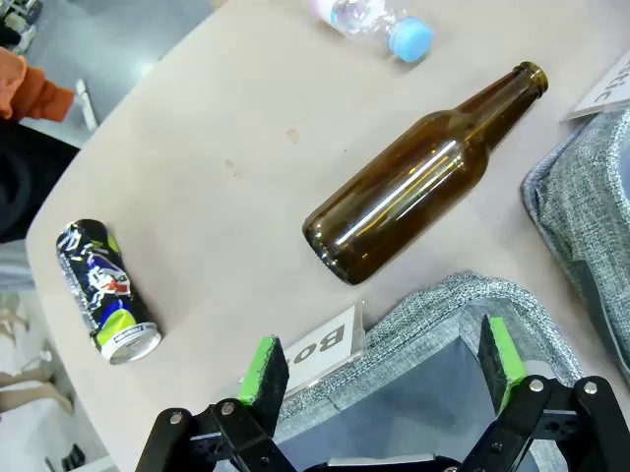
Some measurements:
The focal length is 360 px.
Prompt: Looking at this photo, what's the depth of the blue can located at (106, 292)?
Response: 25.9 cm

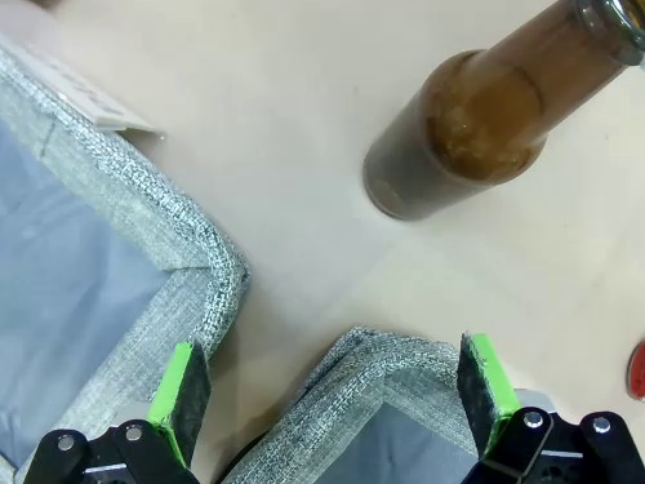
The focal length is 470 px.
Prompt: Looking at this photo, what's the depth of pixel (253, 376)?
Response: 25.0 cm

